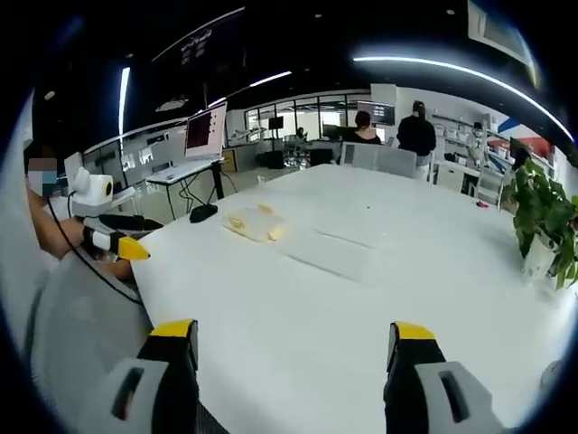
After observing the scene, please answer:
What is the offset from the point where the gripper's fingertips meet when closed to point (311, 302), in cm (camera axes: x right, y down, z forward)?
(1.9, 4.8, 13.4)

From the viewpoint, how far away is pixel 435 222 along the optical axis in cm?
43.2

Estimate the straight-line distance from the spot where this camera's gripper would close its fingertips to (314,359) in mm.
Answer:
109

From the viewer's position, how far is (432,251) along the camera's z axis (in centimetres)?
32.7

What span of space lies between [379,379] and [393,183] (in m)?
0.814

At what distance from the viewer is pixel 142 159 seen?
3.781m

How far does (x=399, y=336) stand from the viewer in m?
0.080

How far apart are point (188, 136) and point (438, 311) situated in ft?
3.647

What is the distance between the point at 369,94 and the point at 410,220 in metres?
5.602

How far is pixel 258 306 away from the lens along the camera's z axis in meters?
0.261

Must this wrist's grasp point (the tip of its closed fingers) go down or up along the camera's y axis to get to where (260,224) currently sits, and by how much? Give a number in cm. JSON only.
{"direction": "up", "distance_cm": 7.2}

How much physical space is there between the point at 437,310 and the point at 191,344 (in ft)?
1.017

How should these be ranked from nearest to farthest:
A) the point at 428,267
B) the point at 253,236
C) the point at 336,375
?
the point at 336,375 < the point at 428,267 < the point at 253,236

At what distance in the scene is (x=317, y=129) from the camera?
475.6 cm

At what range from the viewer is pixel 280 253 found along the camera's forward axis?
373mm

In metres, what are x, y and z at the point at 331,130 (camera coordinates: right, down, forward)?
(1.072, -2.603, 4.348)

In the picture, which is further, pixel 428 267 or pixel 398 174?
pixel 398 174

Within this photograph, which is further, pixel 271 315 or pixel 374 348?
pixel 271 315

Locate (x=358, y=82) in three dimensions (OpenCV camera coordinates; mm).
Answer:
(1807, -3920, 3637)

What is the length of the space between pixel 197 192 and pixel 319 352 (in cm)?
357.5

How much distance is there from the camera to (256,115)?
4.822 meters

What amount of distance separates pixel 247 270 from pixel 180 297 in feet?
0.440

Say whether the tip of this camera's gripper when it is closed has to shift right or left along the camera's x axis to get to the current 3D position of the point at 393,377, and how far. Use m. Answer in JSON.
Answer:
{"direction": "right", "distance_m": 0.035}

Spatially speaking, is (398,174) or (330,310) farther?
(398,174)

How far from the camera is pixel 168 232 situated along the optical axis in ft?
1.606

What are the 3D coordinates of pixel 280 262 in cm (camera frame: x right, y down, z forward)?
(-1.8, 5.8, 34.9)

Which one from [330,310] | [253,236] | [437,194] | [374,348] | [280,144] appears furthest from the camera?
[280,144]
